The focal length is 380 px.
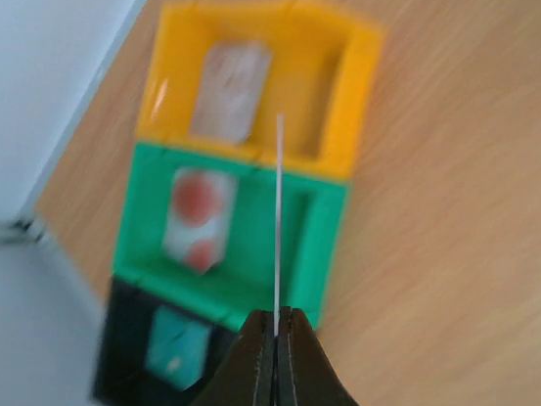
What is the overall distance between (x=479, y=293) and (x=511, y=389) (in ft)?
0.225

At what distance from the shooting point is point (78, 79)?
0.480 m

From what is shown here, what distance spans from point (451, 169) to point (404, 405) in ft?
0.621

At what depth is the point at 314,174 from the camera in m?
0.280

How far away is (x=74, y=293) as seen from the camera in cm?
52.7

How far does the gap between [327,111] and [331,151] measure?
0.065 meters

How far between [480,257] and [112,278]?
30.1 cm

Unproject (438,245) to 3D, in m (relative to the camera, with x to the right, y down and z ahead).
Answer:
(0.129, 0.032, 0.293)

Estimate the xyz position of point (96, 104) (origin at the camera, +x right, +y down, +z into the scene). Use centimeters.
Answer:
(-21.3, -12.1, 46.6)

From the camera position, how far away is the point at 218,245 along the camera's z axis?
361mm

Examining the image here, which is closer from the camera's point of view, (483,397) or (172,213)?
(483,397)

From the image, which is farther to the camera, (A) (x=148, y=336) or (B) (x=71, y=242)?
(B) (x=71, y=242)

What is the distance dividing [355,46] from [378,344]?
23.5 cm

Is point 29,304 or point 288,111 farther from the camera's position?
point 29,304

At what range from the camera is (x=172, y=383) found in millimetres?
383

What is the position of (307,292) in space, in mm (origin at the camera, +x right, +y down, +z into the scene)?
(29, 69, 299)

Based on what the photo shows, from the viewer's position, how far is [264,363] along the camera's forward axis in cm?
7.1

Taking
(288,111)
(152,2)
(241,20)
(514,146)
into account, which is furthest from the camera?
(152,2)

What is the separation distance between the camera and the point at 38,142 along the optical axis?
1.646 ft

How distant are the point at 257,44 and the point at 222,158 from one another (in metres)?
0.122

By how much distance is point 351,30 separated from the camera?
277mm

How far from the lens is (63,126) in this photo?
1.669 feet

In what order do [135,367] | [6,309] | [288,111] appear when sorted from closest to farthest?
[288,111] < [135,367] < [6,309]
